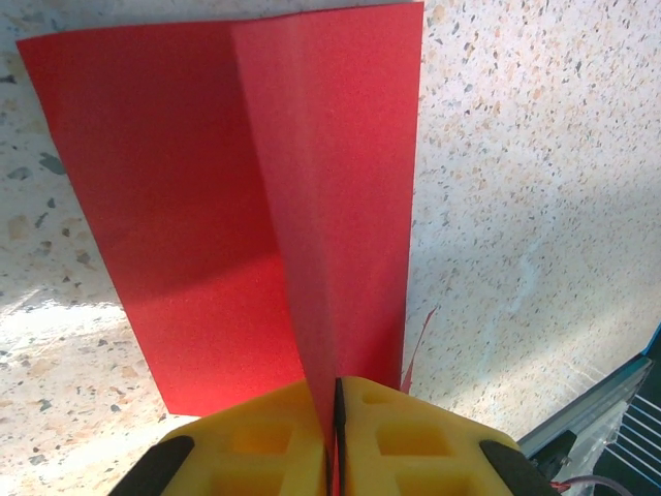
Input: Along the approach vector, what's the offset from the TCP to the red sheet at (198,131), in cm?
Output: 1.8
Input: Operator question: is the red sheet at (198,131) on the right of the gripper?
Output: no
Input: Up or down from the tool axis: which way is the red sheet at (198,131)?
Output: up
